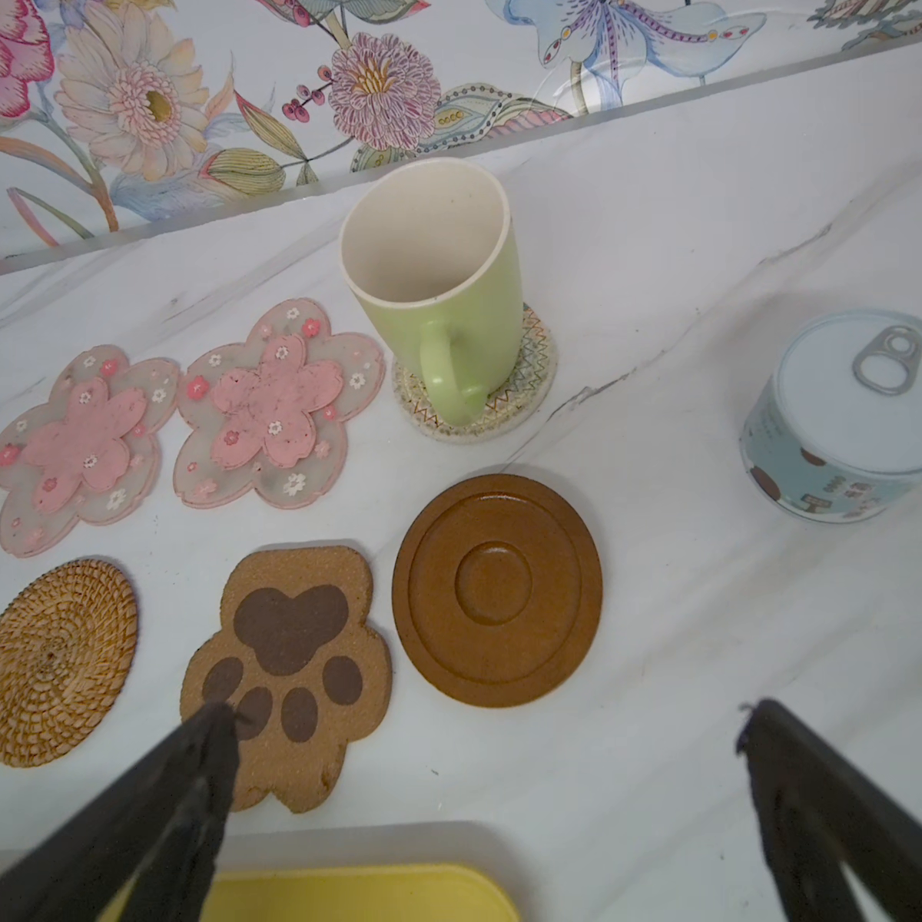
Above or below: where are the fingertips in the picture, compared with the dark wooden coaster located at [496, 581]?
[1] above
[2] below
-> 2
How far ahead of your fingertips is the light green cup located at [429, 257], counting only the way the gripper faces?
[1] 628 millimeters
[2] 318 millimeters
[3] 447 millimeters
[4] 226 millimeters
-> 4
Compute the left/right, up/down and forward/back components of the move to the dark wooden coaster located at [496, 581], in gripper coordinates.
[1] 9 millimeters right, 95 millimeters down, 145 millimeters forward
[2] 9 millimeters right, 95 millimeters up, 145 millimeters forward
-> 1
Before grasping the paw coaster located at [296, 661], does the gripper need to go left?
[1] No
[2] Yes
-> 2
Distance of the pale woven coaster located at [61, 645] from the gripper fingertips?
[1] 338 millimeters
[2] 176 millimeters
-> 1
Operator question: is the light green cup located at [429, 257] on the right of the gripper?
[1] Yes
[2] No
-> 2
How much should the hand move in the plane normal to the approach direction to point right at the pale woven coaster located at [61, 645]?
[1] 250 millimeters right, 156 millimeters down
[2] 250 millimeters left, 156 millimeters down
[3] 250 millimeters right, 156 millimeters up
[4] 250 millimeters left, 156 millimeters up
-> 2
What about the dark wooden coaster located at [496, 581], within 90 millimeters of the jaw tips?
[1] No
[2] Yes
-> 1
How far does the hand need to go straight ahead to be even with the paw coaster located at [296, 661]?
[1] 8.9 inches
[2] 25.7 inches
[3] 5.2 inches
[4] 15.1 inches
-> 3
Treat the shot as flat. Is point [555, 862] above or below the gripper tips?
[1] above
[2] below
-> 2
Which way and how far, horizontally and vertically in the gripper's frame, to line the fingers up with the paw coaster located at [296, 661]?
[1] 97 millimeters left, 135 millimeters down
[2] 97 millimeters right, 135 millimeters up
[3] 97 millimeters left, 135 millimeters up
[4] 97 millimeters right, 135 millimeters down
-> 1
